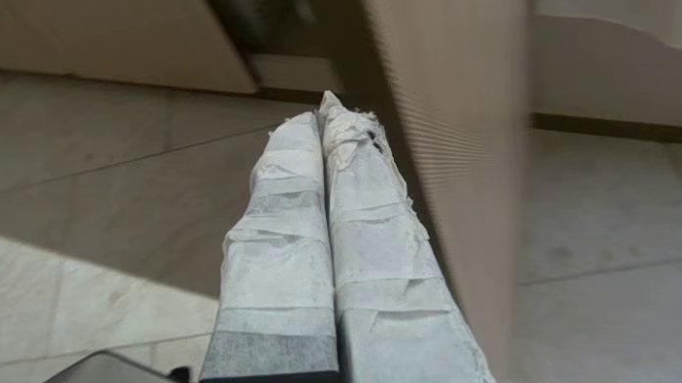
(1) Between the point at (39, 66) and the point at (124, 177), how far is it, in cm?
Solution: It comes to 33.2 cm.
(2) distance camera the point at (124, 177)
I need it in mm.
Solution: 1076 mm.
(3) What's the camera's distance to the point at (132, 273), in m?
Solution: Estimated at 0.971 m.
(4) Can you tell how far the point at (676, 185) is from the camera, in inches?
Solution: It's about 32.7 in away.
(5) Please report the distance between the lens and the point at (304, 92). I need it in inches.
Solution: It's 40.6 in away.
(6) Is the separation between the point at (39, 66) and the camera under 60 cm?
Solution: no
